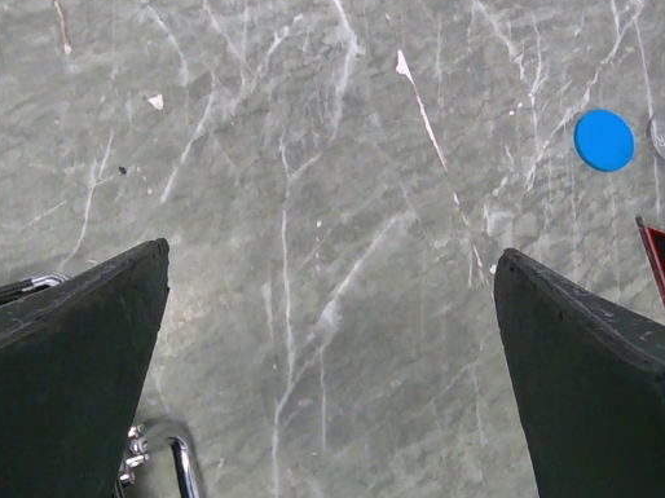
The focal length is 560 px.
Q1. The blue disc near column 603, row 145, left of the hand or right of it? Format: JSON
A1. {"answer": "right"}

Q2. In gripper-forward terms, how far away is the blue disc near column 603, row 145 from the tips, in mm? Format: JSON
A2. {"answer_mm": 223}

